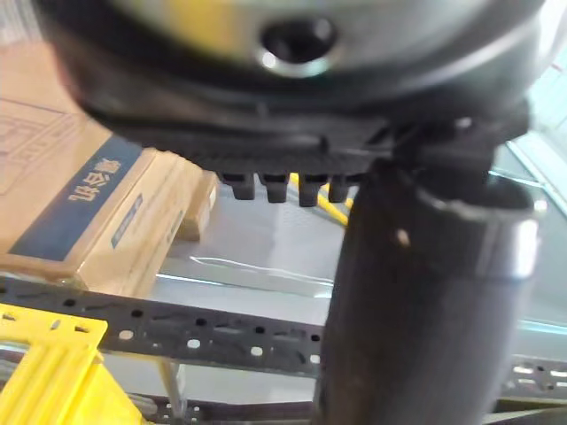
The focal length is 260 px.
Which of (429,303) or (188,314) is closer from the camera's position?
(429,303)

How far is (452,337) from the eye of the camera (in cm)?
5.0

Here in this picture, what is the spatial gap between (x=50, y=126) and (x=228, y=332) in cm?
65.0

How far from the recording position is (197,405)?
1.856 ft

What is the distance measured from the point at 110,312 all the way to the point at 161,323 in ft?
0.157

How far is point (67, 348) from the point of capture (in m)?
0.227

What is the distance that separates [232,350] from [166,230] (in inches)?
24.02

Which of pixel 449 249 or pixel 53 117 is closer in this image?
pixel 449 249

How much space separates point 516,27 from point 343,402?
0.083m

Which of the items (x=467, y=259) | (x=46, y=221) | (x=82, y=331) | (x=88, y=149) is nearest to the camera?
(x=467, y=259)

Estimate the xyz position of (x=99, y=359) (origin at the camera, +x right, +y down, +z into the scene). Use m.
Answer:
(-0.176, 0.116, 0.240)

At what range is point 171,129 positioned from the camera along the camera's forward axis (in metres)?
0.052

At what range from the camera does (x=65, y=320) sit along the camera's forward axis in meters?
0.238

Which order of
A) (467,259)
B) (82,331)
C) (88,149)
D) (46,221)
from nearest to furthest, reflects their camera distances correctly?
(467,259) < (82,331) < (46,221) < (88,149)

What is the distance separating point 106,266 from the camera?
1.569ft

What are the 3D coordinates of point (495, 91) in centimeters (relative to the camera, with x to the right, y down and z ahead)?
(3.6, -2.5, 4.8)

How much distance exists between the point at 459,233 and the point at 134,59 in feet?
0.201

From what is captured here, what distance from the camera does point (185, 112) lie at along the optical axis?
1.91 inches

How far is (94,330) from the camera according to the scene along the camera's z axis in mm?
240

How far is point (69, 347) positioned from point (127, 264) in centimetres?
37.6

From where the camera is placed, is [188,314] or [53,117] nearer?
[188,314]

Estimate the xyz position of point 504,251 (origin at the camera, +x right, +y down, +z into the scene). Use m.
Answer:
(0.035, 0.004, 0.044)

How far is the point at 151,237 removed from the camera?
671mm
